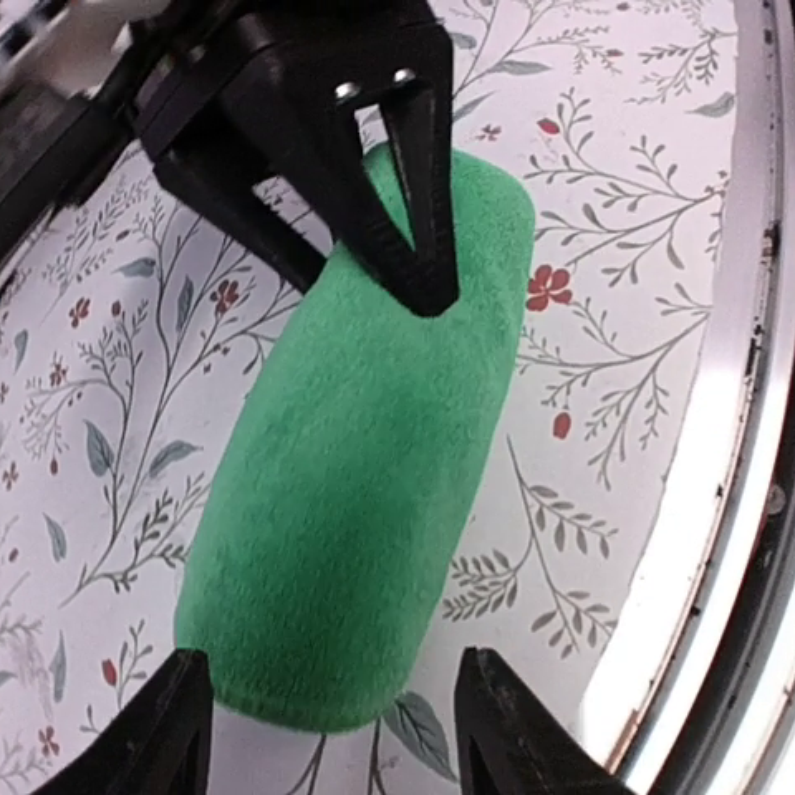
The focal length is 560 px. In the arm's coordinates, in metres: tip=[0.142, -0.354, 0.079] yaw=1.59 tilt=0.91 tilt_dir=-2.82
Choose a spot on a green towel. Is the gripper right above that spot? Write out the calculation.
Green towel: pixel (348, 476)
Where the gripper would land: (376, 665)
Error right in the image ≈ -0.002 m
Error up in the image ≈ 0.042 m
Image right, in the arm's axes = (cos(yaw), sin(yaw)) = (cos(1.59), sin(1.59)) = (-0.019, 1.000)
Image up, in the arm's axes = (-sin(yaw), cos(yaw)) = (-1.000, -0.019)
Move = error right × image right + error up × image up = -0.002 × (-0.019, 1.000) + 0.042 × (-1.000, -0.019) = (-0.042, -0.003) m
Goal = tip + move = (0.142, -0.354) + (-0.042, -0.003) = (0.100, -0.357) m
Length of the move = √((-0.042)² + (-0.003)²) = 0.042 m
Lined up (within 0.02 m)? 0.042 ≥ 0.02, so no
